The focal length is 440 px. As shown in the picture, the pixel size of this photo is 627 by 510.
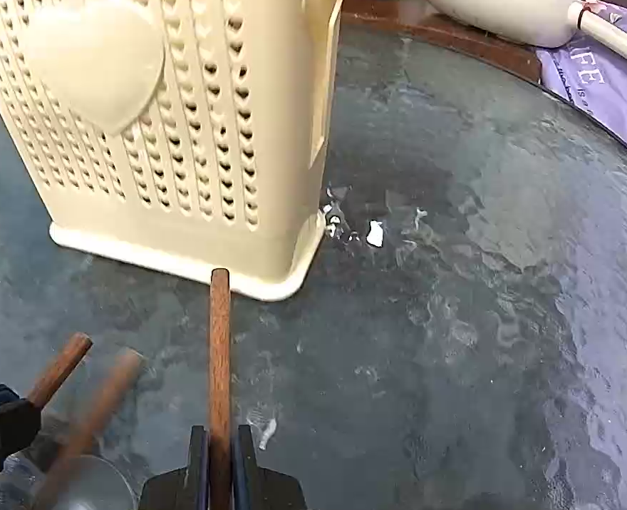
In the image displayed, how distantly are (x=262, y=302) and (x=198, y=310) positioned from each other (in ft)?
0.09

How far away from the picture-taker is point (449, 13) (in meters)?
0.59

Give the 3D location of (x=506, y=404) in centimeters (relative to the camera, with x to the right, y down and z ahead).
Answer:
(8.0, 5.5, 15.6)

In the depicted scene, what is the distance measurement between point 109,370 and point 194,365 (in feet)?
0.11

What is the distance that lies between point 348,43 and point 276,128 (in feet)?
1.30

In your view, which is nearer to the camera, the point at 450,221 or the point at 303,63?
the point at 303,63

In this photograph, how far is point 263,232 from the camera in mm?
158

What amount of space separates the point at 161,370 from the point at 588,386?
0.19m

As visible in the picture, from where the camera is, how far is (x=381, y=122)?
12.17 inches

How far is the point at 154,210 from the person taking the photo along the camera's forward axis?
164 mm

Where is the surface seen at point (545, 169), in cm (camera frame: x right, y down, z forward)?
(17.7, -6.9, 29.4)

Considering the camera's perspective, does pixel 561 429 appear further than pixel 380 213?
No

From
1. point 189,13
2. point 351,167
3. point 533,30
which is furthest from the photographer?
point 533,30

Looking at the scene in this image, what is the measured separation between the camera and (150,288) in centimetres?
18.2

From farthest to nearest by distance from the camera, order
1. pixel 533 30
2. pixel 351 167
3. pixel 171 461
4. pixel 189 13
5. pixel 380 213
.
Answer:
pixel 533 30
pixel 351 167
pixel 380 213
pixel 171 461
pixel 189 13

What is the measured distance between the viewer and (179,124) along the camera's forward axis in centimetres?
13.3

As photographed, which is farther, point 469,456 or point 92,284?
point 92,284

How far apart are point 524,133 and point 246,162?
0.966 feet

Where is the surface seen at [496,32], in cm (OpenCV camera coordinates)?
(28.9, -33.7, 56.0)

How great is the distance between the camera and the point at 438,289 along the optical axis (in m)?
0.20

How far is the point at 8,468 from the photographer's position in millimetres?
115

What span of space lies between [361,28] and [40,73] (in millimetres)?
483

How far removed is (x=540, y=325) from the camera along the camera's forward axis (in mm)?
186
